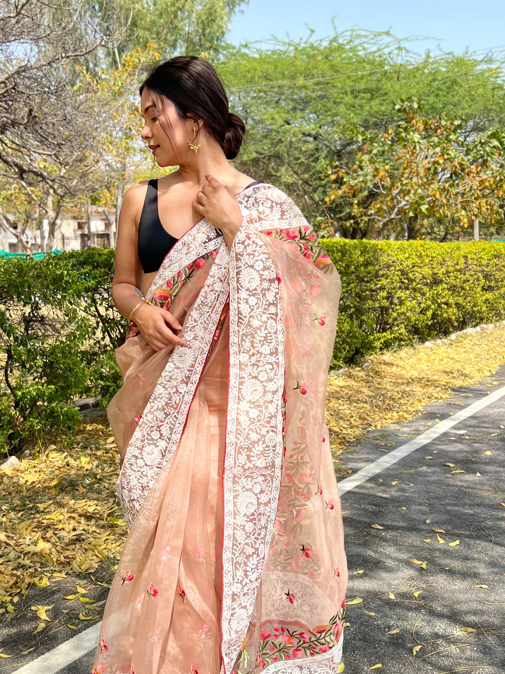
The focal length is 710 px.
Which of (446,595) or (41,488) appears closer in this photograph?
(446,595)

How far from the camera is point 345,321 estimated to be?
9058mm

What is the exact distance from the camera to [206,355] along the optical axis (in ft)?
7.35

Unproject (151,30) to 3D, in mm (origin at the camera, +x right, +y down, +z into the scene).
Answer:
(-4507, -13686, 31341)

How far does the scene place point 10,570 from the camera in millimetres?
3689

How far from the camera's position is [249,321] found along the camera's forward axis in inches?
88.0

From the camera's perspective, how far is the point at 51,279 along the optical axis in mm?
5527

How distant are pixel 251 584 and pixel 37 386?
356 cm

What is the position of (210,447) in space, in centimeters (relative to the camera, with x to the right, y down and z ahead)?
(-13, 34, 222)

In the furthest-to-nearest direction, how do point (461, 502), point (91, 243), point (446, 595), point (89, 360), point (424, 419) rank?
point (91, 243), point (424, 419), point (89, 360), point (461, 502), point (446, 595)

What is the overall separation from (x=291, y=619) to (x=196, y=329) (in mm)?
1082

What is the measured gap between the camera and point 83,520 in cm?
436

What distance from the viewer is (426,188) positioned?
15483mm

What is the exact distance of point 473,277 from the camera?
1343 cm

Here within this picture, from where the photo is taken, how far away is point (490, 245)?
14.8 metres

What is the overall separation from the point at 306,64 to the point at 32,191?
603 inches

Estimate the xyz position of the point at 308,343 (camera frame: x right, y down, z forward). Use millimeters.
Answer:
(183, 19, 2378)

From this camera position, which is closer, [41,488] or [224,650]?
[224,650]

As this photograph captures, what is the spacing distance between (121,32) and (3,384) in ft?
55.2

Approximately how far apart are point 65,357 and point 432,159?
11789 mm

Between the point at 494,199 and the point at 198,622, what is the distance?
18.2 meters

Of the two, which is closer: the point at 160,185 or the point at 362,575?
the point at 160,185

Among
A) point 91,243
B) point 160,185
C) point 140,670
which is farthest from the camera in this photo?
point 91,243
